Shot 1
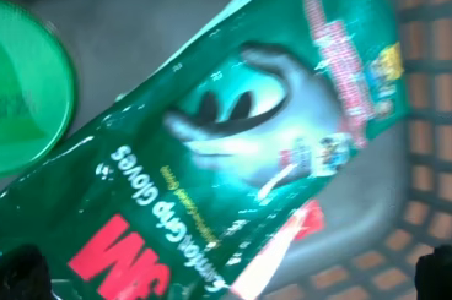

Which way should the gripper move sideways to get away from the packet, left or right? right
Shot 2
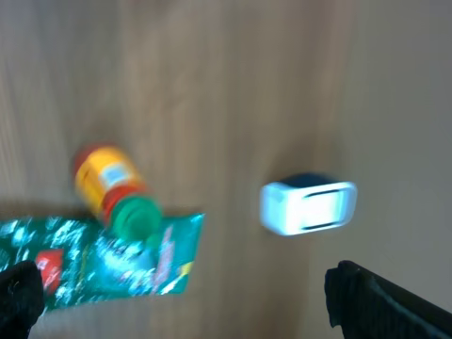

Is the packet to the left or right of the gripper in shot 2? left
